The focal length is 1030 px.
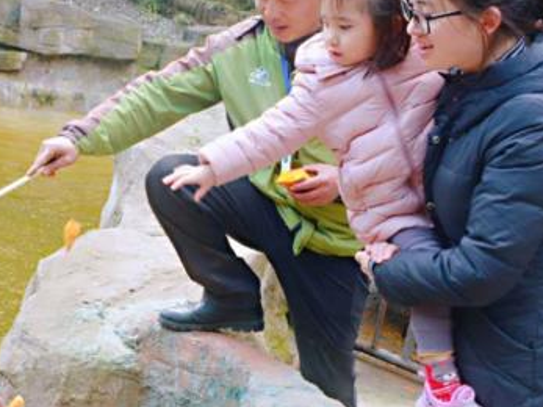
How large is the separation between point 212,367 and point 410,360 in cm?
223

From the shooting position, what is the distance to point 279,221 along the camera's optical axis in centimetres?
291

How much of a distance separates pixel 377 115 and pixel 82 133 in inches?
40.9

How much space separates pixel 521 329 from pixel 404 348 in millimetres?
2823

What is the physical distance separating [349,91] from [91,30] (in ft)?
41.5

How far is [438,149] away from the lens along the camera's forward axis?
82.2 inches

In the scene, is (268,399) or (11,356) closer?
(268,399)

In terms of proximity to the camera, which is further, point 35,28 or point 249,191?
point 35,28

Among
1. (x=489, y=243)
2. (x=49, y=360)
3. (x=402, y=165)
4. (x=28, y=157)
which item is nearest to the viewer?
(x=489, y=243)

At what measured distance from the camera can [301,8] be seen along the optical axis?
2877 mm

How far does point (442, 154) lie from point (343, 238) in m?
0.77

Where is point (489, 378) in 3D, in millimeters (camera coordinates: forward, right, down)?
(1985, 408, 330)

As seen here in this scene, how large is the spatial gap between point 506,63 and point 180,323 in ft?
4.11

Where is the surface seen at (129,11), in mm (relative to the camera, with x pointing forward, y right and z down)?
(17525, -2413, -3236)

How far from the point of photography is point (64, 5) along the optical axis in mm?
14359

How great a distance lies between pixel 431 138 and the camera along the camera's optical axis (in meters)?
2.10

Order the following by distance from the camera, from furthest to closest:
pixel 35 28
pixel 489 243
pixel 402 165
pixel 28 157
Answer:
pixel 35 28 > pixel 28 157 > pixel 402 165 > pixel 489 243

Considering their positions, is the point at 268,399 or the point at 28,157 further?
the point at 28,157

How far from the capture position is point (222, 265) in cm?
289

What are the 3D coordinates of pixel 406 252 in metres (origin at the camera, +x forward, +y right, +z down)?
(2.08, 0.26, 0.10)

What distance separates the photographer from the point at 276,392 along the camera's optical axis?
94.9 inches

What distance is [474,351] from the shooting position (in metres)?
2.02

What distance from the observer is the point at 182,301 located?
3.16 metres
